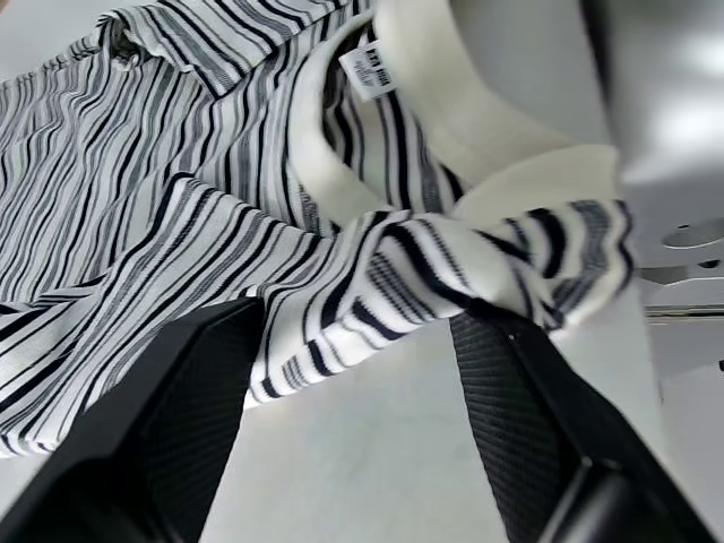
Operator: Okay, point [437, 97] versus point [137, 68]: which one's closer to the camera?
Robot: point [437, 97]
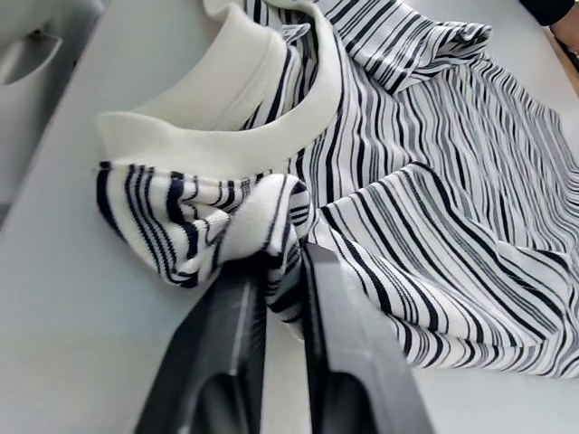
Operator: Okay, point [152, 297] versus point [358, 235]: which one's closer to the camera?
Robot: point [152, 297]
